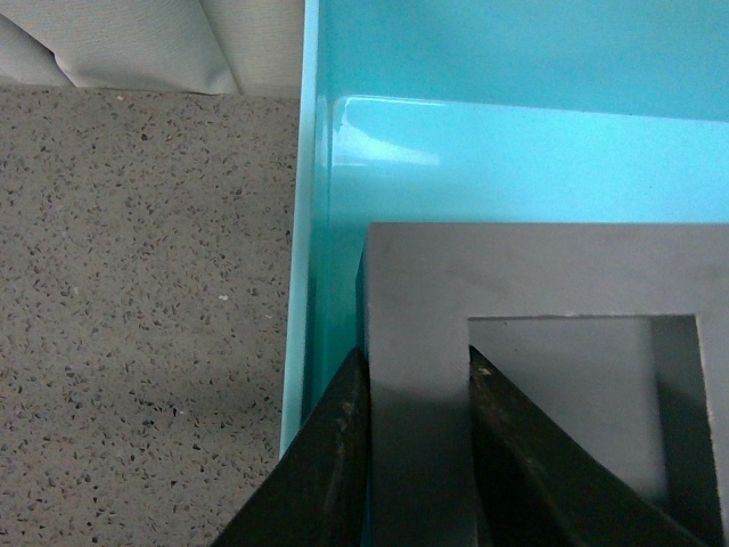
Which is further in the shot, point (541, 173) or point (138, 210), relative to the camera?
point (541, 173)

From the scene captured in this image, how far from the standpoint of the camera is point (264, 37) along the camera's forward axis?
21.6 cm

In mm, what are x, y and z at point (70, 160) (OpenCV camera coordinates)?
(-140, -57, 215)

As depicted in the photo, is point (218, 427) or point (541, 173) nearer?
point (218, 427)

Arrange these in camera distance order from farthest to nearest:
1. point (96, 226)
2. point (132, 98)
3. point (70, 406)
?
point (132, 98) → point (96, 226) → point (70, 406)

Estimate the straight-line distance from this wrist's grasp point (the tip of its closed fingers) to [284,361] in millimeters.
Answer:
103

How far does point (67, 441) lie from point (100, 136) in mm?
141

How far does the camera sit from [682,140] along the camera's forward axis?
0.251 m

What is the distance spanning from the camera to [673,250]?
3.73 inches

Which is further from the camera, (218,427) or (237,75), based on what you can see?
(237,75)

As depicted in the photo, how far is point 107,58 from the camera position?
0.195 m

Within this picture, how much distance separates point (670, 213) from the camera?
236 mm

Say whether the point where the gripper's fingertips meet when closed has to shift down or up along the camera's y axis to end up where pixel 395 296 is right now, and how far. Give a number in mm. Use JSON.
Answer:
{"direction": "up", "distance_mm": 18}

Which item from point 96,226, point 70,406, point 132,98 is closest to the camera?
point 70,406

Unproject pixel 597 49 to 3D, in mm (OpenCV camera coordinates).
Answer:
(106, -105, 205)

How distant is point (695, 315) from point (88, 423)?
0.204 meters

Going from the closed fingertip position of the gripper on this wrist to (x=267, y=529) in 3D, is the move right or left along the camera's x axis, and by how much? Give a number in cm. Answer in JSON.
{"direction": "left", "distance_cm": 2.1}

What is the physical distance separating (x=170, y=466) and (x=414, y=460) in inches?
5.30

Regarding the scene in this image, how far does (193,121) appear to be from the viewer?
0.747 ft

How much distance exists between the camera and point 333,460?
67mm

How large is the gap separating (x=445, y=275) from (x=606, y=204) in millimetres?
184

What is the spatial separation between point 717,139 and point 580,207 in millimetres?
102

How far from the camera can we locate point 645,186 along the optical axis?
0.239 m

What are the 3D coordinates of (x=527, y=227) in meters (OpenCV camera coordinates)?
(0.034, -0.011, 0.093)

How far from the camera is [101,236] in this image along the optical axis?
0.205m

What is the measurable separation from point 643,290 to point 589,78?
0.173 m

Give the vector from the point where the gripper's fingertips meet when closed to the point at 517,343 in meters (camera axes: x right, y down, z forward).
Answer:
(0.026, -0.007, 0.002)
